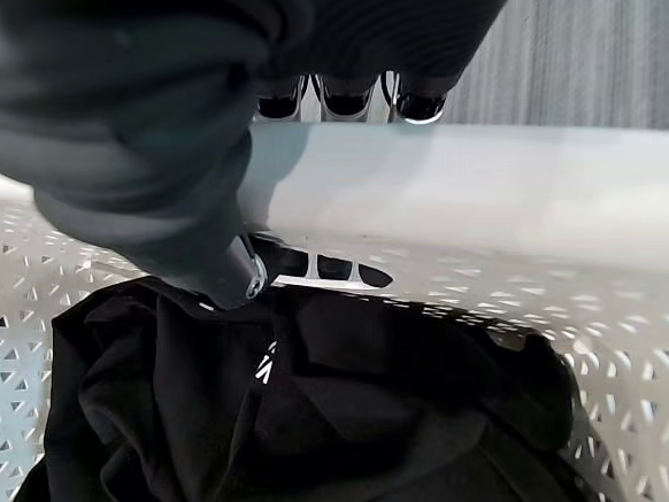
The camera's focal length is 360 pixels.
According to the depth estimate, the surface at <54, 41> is 36 mm from the camera.
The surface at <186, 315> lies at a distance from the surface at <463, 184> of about 137 mm.
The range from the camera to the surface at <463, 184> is 73 mm.
